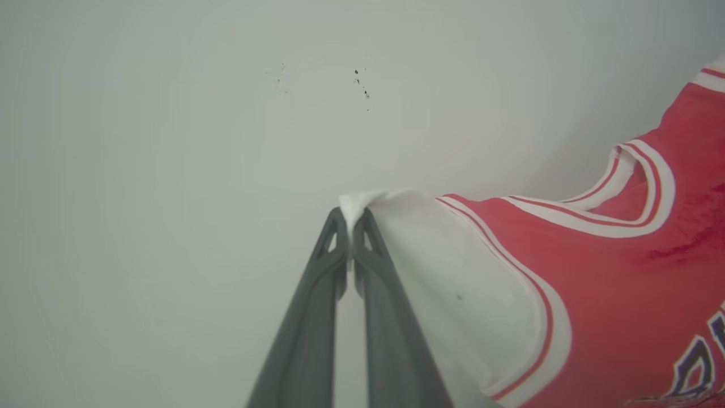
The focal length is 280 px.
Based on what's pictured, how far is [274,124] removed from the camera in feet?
1.16

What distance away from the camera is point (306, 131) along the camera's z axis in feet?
1.20

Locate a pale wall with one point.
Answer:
(226, 113)

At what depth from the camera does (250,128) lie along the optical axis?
34.8 centimetres

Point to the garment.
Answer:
(612, 294)
